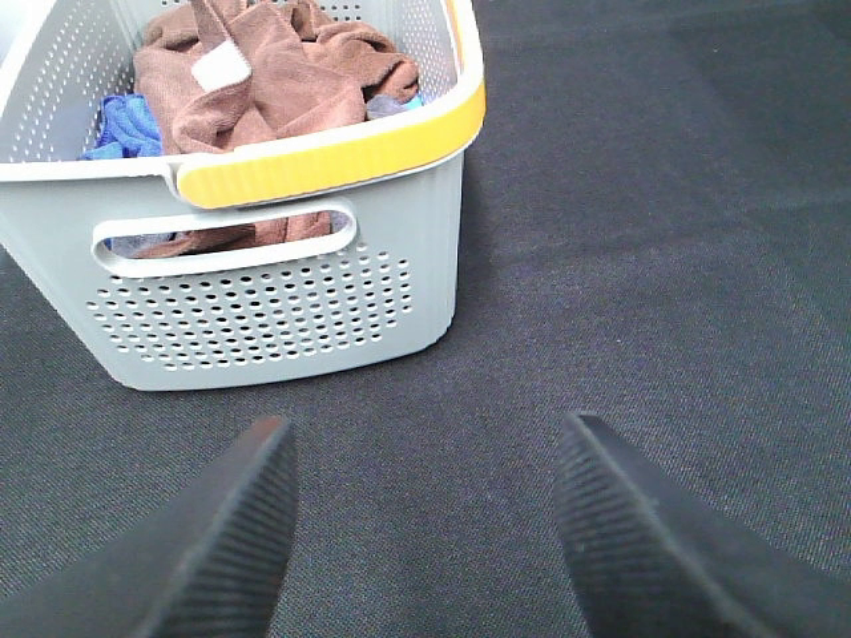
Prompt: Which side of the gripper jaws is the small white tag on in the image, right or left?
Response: Left.

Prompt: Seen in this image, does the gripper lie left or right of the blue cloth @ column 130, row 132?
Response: Right.

